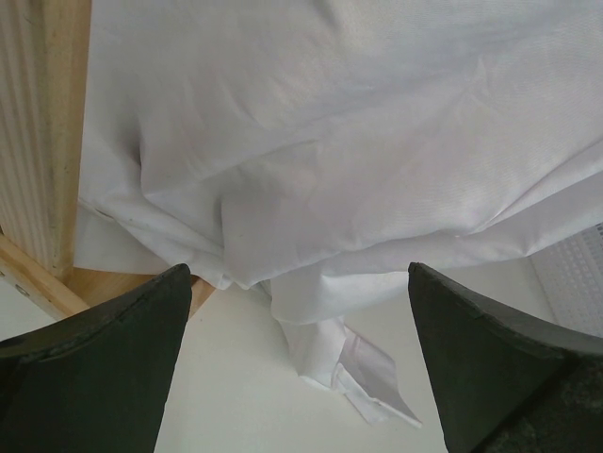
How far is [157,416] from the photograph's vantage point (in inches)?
4.54

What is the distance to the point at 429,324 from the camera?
0.409ft

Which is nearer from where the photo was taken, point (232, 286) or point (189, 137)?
point (189, 137)

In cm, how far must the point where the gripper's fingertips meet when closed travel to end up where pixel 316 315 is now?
14.1

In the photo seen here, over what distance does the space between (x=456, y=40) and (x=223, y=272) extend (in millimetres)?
236

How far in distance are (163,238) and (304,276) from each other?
115 millimetres

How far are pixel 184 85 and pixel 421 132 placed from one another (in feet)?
0.447

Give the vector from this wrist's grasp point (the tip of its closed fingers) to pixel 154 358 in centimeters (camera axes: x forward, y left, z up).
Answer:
(-3.7, 4.4, -2.2)

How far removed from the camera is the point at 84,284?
0.310 metres

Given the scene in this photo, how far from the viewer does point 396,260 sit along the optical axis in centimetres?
23.2

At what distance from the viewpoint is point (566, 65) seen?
16.3cm

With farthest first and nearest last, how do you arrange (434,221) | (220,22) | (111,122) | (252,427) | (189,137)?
1. (252,427)
2. (111,122)
3. (189,137)
4. (434,221)
5. (220,22)

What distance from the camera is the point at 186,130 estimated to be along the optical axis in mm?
224

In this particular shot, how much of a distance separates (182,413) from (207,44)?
0.287m

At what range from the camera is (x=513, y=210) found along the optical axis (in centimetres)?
18.3

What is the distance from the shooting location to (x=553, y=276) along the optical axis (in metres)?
0.608

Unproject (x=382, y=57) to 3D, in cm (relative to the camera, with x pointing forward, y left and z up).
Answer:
(15.6, -3.3, 7.3)

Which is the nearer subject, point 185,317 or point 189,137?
point 185,317

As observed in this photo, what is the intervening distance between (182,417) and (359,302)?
7.19 inches

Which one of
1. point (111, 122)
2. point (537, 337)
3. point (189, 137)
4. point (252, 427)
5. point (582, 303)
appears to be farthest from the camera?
point (582, 303)

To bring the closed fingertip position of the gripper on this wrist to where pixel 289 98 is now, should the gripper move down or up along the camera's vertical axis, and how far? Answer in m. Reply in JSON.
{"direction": "up", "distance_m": 0.081}

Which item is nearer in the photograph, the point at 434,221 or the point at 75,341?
the point at 75,341

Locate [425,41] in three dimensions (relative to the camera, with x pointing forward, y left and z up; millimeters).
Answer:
(151, -50, 77)

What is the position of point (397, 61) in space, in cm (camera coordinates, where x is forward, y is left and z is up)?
(15.9, -4.1, 7.2)

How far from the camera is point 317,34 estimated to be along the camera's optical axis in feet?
0.496

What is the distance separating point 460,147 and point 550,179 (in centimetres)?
4.4

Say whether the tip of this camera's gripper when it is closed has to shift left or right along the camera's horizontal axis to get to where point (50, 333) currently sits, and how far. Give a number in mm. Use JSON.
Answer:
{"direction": "left", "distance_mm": 55}
